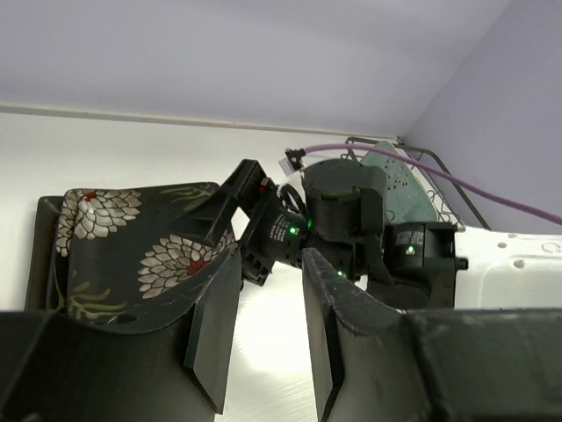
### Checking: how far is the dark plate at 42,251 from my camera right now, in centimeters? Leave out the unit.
39.6

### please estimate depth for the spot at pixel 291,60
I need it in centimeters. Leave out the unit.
69.4

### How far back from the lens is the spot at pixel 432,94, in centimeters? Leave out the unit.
92.4

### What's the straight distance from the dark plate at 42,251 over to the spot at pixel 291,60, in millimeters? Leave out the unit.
551

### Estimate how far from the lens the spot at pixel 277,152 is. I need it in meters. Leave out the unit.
0.723

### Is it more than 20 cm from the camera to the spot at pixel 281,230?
Yes.

